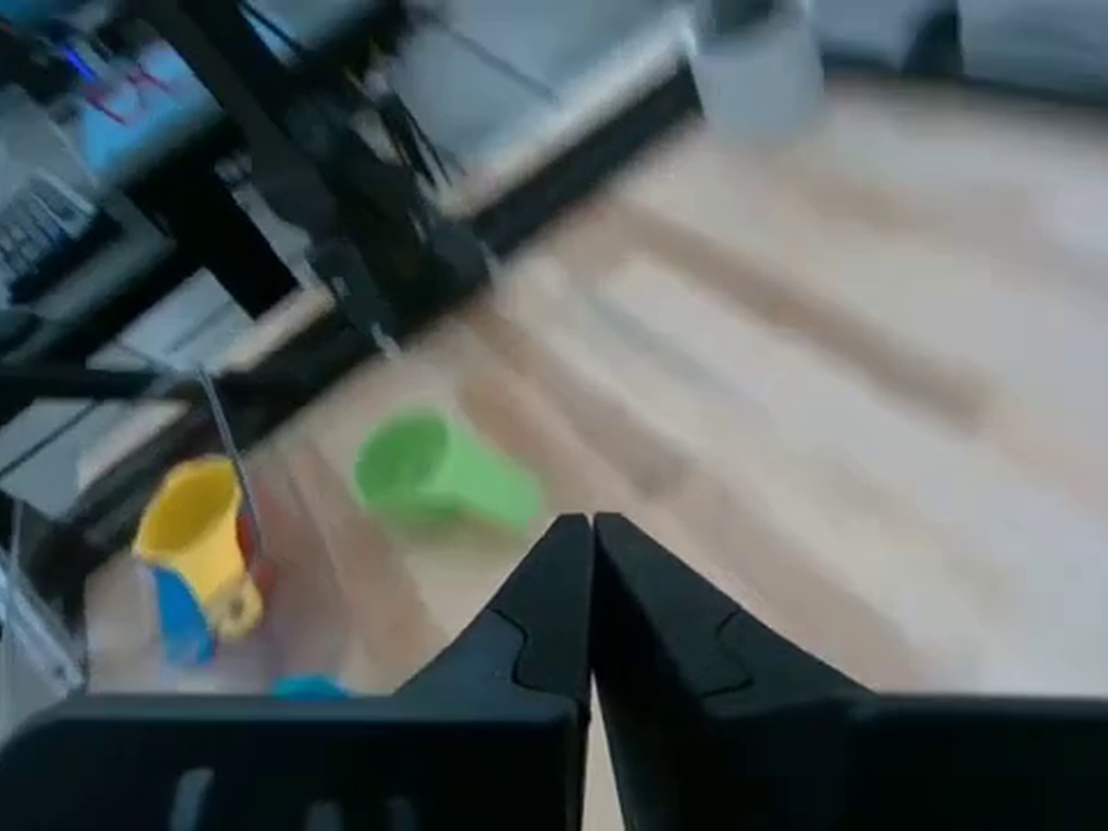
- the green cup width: 5.7 cm
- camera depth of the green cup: 43.5 cm
